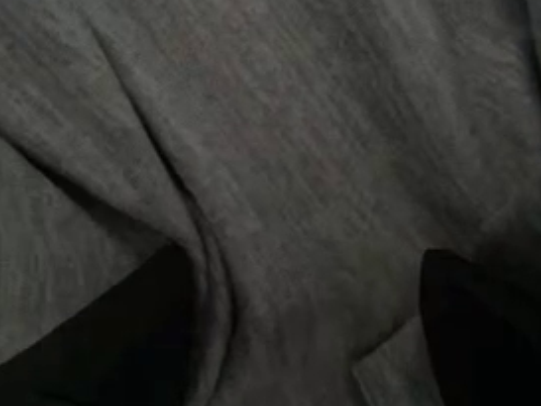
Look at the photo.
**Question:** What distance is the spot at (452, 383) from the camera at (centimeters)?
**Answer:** about 9.5 centimeters

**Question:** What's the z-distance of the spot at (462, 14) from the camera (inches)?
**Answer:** about 5.0 inches

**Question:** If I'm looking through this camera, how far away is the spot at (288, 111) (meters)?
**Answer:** about 0.124 meters

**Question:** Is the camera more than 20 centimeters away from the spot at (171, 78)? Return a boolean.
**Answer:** false

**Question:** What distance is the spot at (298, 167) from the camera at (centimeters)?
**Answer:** about 12.5 centimeters

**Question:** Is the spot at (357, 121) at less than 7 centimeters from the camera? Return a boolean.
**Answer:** false

